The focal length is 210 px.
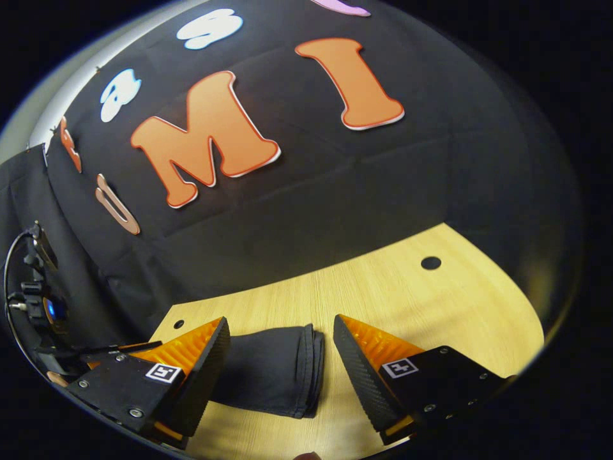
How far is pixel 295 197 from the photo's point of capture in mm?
482

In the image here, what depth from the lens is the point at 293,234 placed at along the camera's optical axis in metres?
0.543

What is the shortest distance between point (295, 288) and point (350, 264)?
0.586 feet

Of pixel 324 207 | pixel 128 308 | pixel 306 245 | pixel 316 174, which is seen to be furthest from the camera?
pixel 128 308

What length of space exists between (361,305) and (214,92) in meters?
0.643

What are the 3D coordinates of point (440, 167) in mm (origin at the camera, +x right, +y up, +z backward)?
(372, 192, -446)

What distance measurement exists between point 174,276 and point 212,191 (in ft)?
1.534

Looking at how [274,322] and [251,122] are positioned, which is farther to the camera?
[274,322]

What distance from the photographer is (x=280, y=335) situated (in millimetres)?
381

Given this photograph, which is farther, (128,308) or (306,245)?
(128,308)

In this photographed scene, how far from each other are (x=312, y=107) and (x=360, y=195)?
0.257 meters

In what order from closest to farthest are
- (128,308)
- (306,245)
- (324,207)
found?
1. (324,207)
2. (306,245)
3. (128,308)

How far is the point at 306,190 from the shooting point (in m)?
0.472

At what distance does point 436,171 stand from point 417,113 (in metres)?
0.181

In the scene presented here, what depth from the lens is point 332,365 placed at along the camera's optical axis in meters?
0.300

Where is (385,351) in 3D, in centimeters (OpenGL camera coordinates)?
(4.8, -7.7, -9.1)

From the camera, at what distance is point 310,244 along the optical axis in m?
0.564

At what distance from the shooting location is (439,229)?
542mm

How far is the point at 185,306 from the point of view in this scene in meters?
0.698

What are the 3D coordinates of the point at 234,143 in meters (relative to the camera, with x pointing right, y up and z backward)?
(-0.154, 0.221, -0.397)

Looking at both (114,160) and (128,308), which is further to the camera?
(128,308)

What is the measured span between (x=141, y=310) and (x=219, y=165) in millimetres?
963

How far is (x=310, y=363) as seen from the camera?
29.7 cm
